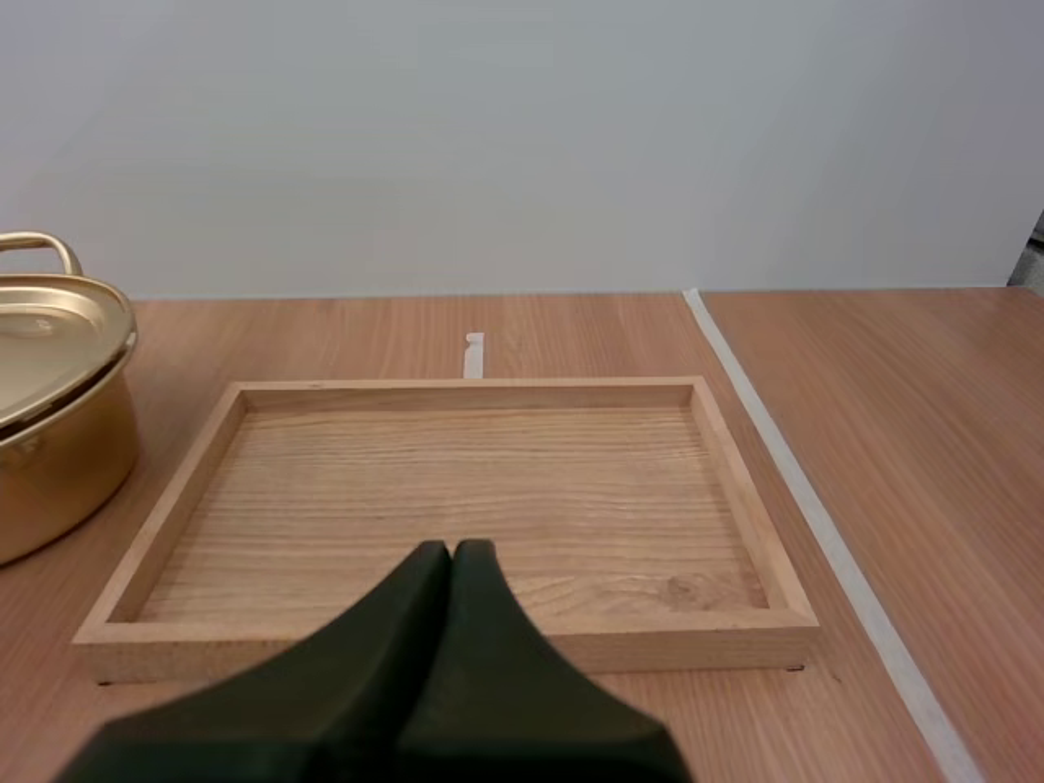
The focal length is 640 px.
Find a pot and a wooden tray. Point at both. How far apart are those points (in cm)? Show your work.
Pot: at (67, 325), depth ≈ 30.1 cm
Wooden tray: at (610, 490), depth ≈ 30.0 cm
Offset in the image plane ≈ 27.1 cm
Depth offset = 30.1 − 30.0 = 0.1 cm
Straight-line distance = √(offset in the image plane² + depth offset²) = √(27.1² + 0.1²) = 27.1 cm
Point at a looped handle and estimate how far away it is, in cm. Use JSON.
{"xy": [23, 240], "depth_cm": 34.1}
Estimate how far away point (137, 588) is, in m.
0.241
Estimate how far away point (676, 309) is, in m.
0.462
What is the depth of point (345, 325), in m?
0.444
